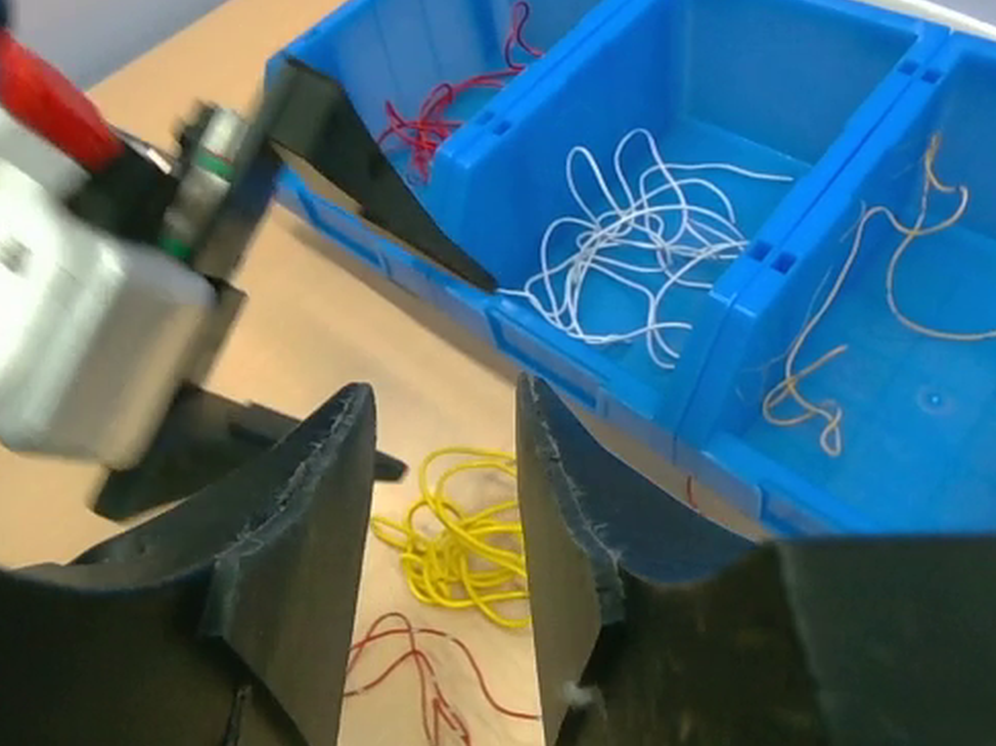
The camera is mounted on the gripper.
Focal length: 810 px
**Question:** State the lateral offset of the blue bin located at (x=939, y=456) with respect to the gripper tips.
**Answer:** For the blue bin located at (x=939, y=456): 8.8 inches to the right.

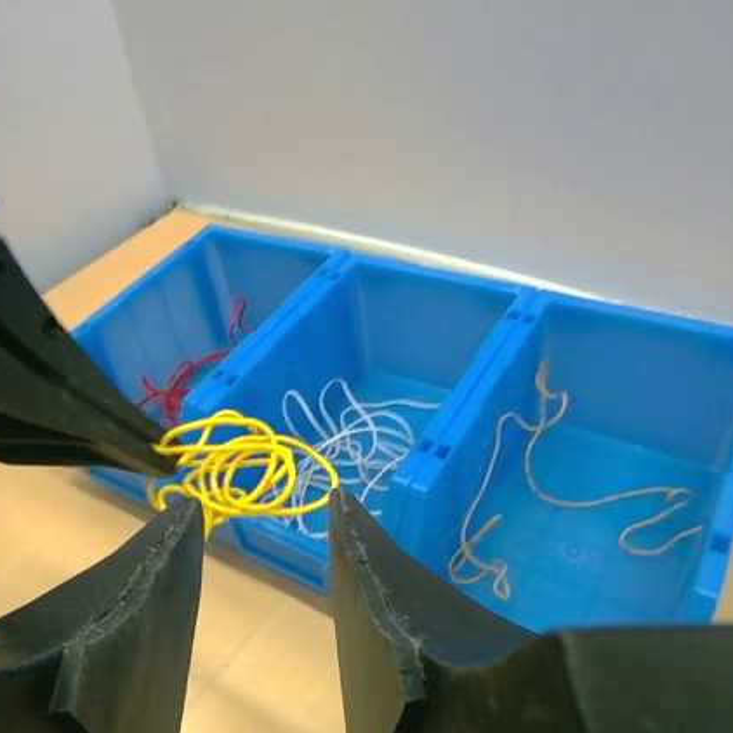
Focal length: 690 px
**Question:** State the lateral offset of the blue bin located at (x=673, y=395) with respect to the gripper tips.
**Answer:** For the blue bin located at (x=673, y=395): 10.4 inches to the right.

